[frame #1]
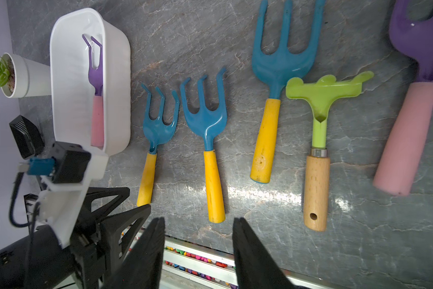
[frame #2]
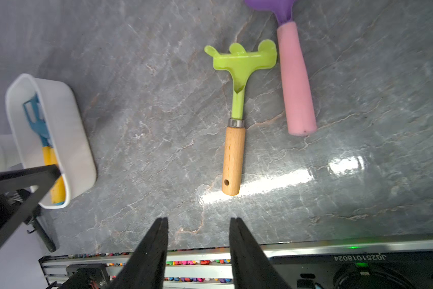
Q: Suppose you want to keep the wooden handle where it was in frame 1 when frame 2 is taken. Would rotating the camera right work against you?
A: yes
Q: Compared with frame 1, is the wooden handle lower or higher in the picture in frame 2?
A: higher
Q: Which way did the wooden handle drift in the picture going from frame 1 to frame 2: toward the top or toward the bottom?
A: toward the top
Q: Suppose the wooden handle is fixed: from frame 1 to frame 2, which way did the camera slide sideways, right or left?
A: right
